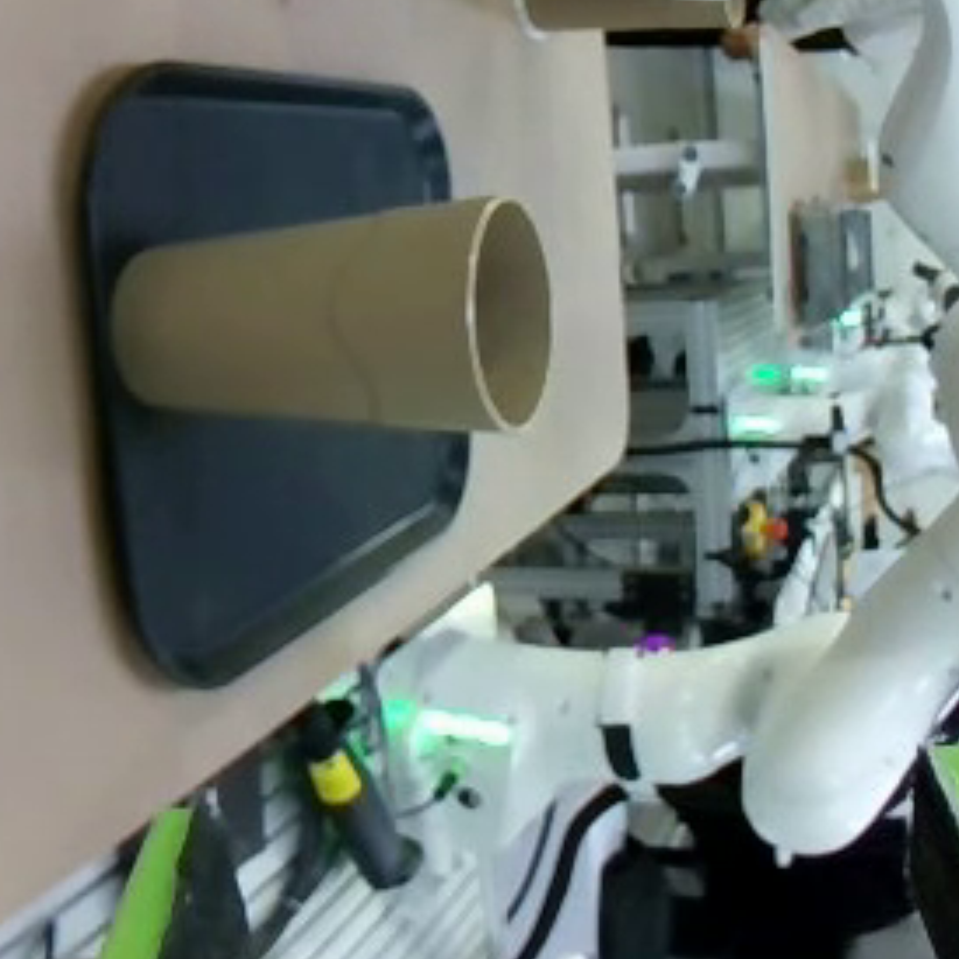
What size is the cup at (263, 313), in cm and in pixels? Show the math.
Real span ≈ 17.1 cm
Edge pixels: (110, 313), (547, 313)
Apparent span = 547 − 110 = 437 px
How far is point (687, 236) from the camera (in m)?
3.20
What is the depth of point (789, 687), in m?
0.94
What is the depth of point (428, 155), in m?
0.75
